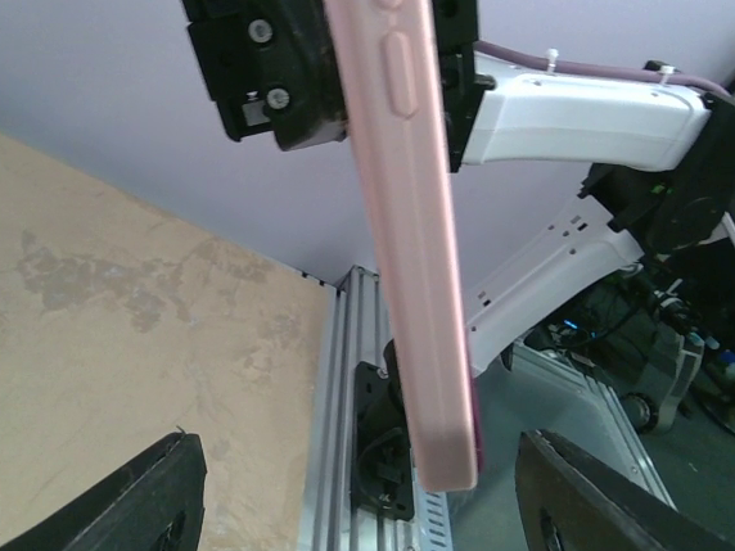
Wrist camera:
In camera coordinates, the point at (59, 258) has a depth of 0.518 m.
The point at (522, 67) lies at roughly 0.319 m from the camera.
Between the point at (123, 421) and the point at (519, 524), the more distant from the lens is the point at (519, 524).
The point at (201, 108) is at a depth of 0.674 m.
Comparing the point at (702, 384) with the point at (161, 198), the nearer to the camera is the point at (161, 198).
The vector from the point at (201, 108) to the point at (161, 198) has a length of 0.152 m.
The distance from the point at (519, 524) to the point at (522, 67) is 0.507 m.
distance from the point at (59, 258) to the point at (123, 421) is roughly 0.208 m
